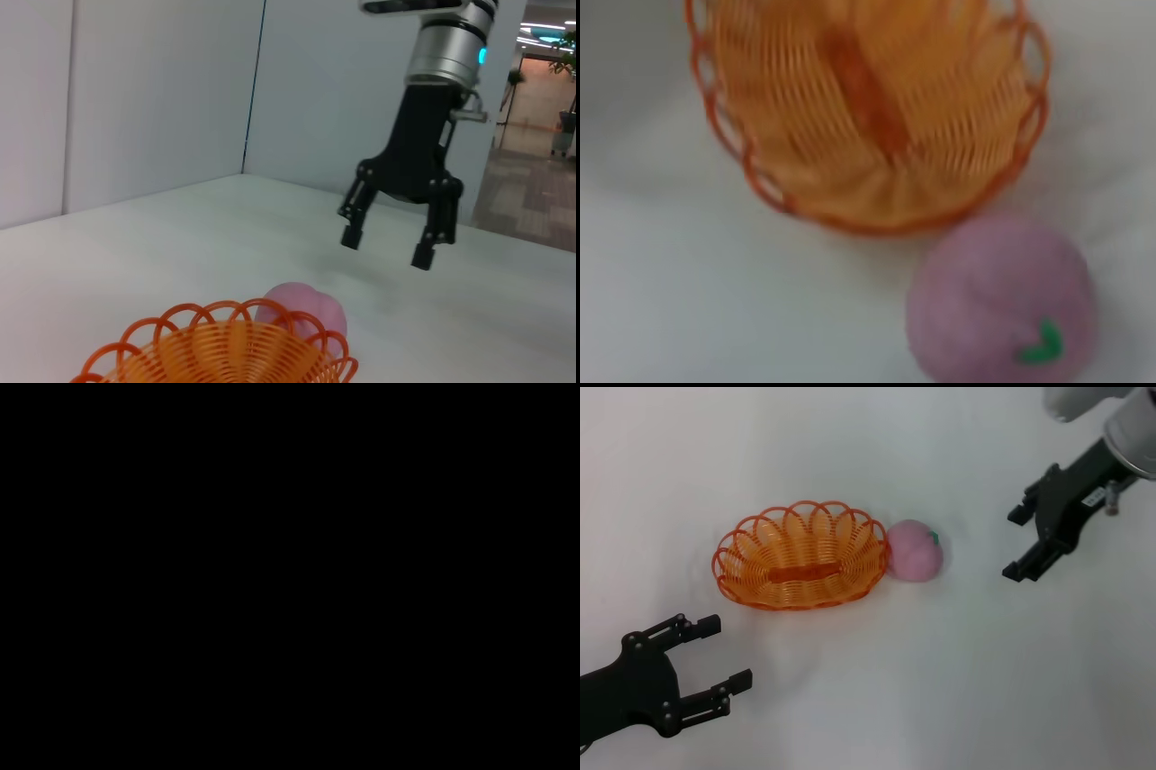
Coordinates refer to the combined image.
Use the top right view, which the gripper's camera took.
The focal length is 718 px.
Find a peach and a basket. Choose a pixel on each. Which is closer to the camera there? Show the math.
Peach: pixel (1002, 308), depth ~ 21.9 cm
Basket: pixel (865, 98), depth ~ 29.9 cm
Compare the depths: 21.9 < 29.9
Closer: peach
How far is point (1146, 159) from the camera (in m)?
0.279
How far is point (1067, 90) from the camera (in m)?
0.296
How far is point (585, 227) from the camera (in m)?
0.301
